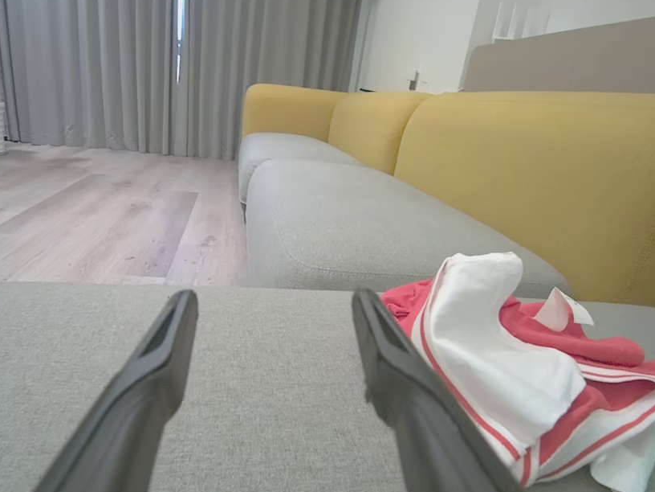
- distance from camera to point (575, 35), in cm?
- 132 cm.
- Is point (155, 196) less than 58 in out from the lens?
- Nope.
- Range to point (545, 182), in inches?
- 37 in.
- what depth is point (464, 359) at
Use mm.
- 252 mm.
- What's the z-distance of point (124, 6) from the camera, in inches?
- 118 in.
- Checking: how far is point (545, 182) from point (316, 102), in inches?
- 81 in.
